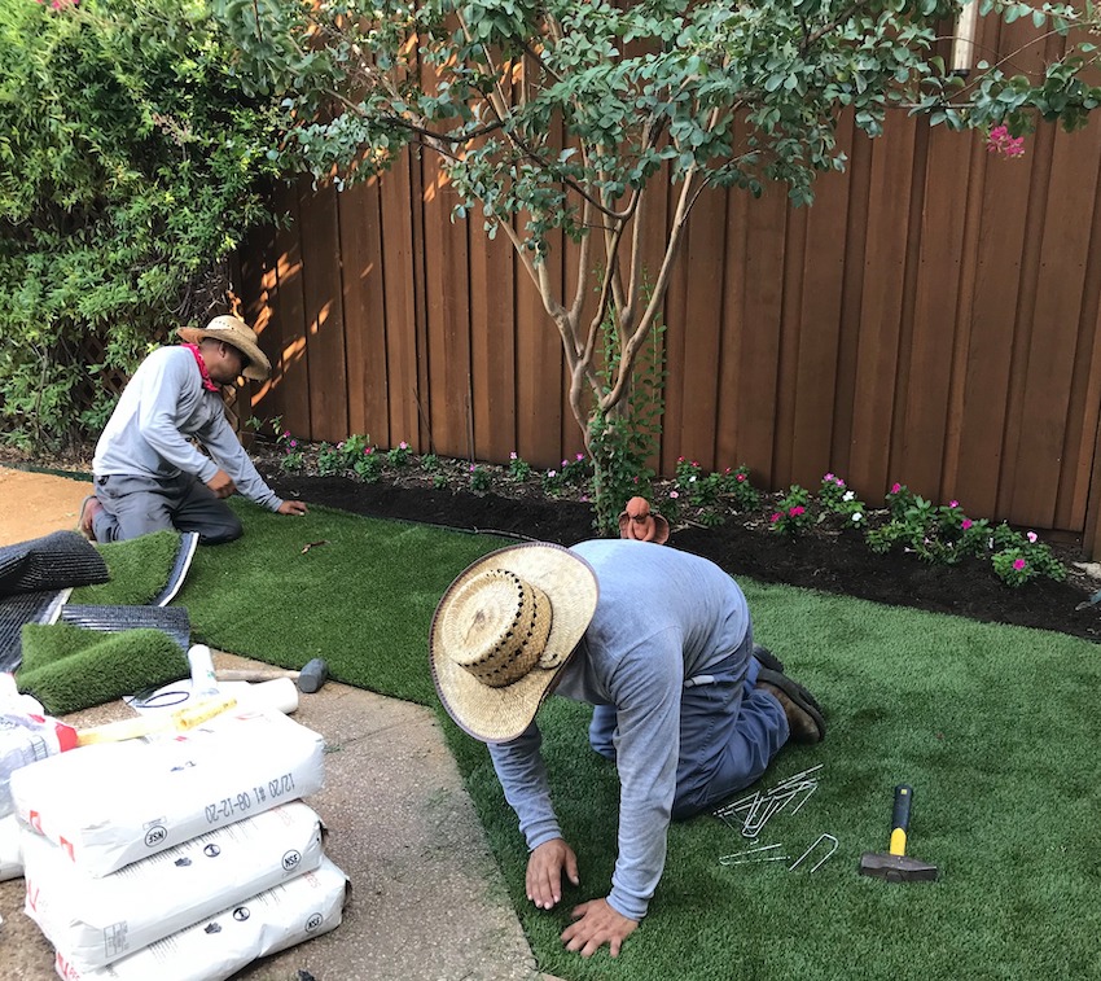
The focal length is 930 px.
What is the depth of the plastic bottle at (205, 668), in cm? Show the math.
Opposite edges: (197, 643), (205, 697)
Actual size ≈ 18.1 cm
Apparent size = √((205 − 197)² + (697 − 643)²) = 55 px
Distance = focal length × actual size ÷ apparent size = 930 × 18.1 ÷ 55 = 306.1 cm
